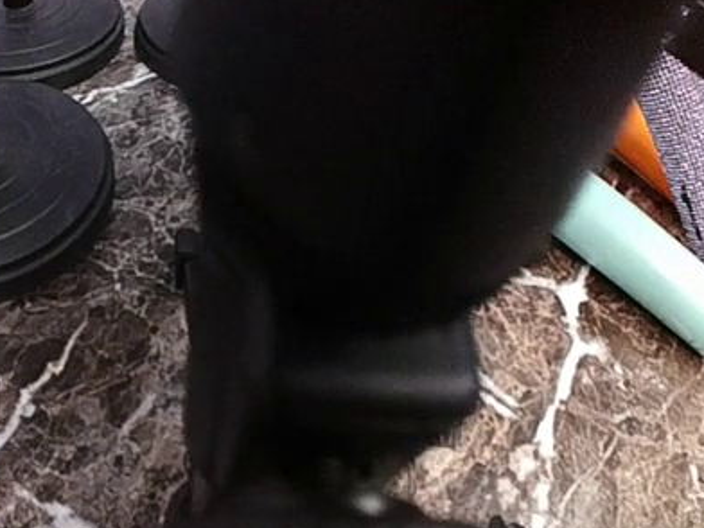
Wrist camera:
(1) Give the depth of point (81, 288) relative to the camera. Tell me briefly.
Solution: That's 7.9 in.
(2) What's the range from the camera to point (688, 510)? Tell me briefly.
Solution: Maybe 8.1 in.
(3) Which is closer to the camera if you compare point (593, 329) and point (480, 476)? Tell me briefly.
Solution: Point (480, 476) is in front.
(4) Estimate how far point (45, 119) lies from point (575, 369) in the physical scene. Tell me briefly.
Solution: Straight line: 9.2 in.
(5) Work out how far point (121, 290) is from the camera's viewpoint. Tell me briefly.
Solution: Roughly 8.1 in.
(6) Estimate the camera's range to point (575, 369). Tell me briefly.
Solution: About 9.2 in from the camera.
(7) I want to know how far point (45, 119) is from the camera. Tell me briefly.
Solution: It's about 8.6 in away.
